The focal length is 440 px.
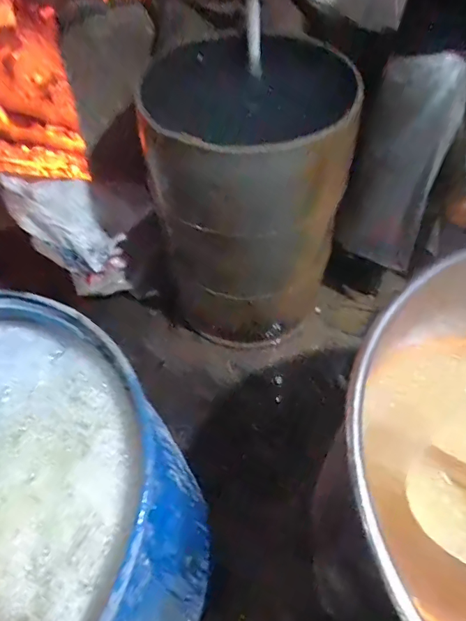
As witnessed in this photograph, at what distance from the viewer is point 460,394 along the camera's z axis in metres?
0.917

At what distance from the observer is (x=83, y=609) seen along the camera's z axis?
47.0 centimetres

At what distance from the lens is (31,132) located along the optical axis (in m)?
2.171

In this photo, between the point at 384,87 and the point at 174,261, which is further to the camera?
the point at 174,261

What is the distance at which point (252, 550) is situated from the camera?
1120 mm

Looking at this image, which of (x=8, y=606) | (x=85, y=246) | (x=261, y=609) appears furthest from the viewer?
(x=85, y=246)

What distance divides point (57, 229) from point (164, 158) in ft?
1.269

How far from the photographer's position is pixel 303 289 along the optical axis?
1477mm

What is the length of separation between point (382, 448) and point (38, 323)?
1.998 feet

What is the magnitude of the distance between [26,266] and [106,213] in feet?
1.320

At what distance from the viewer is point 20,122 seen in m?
2.159

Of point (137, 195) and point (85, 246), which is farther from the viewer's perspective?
point (137, 195)

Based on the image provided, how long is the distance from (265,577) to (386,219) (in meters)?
1.131

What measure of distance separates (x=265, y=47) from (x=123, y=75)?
1.535ft

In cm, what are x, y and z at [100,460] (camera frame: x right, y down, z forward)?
(-16.8, 19.1, 56.1)

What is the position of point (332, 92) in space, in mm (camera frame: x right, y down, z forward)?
(236, -518, 1049)

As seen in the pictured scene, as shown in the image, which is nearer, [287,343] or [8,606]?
[8,606]

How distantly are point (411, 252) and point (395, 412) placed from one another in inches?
36.84

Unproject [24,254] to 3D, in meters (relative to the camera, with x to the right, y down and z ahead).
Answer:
(-0.829, -0.223, 1.750)

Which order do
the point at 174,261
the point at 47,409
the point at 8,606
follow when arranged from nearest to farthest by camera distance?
the point at 8,606
the point at 47,409
the point at 174,261

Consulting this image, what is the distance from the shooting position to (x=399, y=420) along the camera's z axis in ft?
2.647

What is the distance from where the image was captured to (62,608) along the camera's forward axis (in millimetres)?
475

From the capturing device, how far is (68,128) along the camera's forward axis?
2312 millimetres
